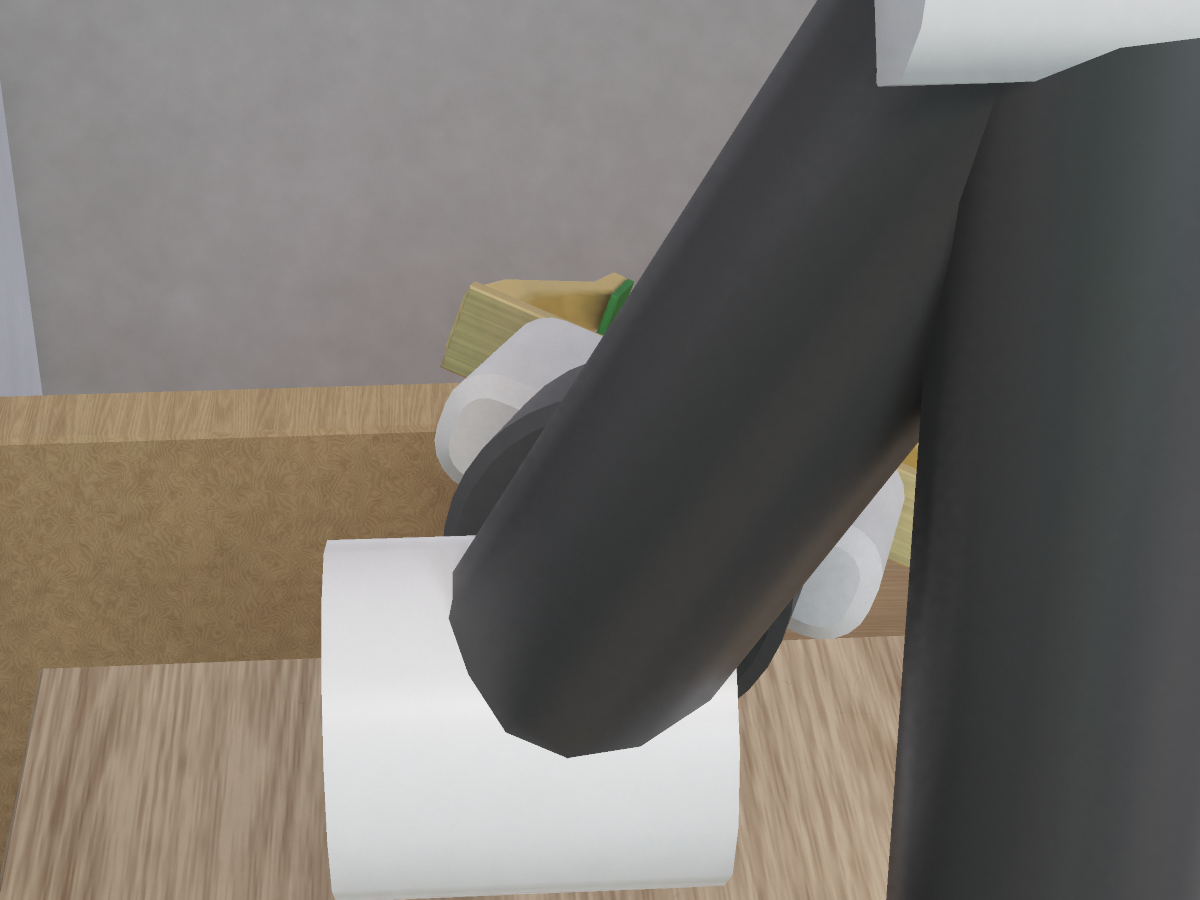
- the spot at pixel (190, 857) observed depth: 37.3 inches
- the spot at pixel (1186, 747) ↔ the spot at pixel (555, 840) distance: 4.0 inches
- camera range to the spot at pixel (555, 840): 13.9 inches
